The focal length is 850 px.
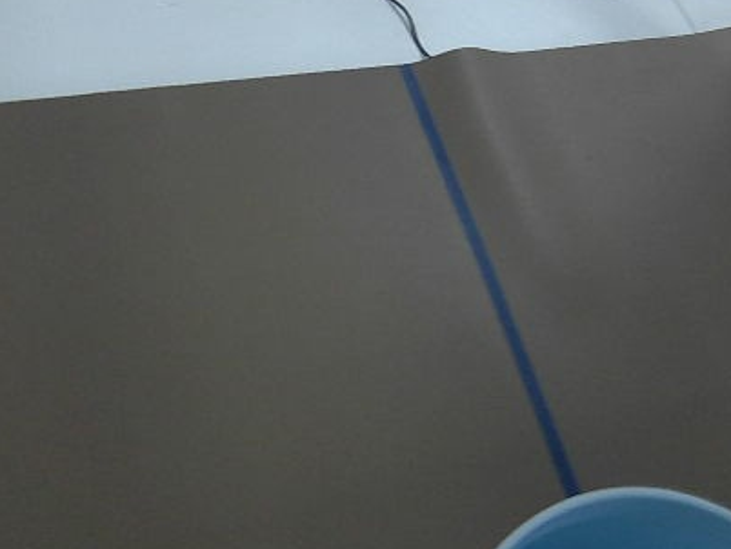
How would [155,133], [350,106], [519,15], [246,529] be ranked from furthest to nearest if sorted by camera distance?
1. [519,15]
2. [350,106]
3. [155,133]
4. [246,529]

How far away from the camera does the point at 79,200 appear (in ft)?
1.81

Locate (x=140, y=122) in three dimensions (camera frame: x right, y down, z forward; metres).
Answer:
(-0.157, -0.106, 0.592)

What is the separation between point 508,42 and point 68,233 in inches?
19.93

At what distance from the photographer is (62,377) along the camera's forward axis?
0.49m

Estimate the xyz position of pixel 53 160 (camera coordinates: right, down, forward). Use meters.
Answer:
(-0.206, -0.076, 0.564)

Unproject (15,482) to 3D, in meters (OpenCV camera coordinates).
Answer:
(-0.186, 0.111, 0.460)

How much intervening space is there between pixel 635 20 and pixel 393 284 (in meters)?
0.52

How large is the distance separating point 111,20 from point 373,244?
37.2 cm

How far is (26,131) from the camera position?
0.57 metres

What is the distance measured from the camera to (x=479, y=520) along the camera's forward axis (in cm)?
49.3

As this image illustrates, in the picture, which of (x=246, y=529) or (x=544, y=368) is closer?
(x=246, y=529)

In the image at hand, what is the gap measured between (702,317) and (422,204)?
0.21 m

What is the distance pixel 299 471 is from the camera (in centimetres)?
48.9

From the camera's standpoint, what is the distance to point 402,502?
49.1cm

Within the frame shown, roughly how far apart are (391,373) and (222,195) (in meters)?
0.17

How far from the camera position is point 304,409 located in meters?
0.51

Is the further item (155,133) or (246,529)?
(155,133)

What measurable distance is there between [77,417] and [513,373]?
265 mm

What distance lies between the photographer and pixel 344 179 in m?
0.60

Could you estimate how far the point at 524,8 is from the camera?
0.89 metres

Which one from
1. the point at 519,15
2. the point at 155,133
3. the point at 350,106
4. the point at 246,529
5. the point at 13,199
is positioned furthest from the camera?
the point at 519,15

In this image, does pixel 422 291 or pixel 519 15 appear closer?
pixel 422 291
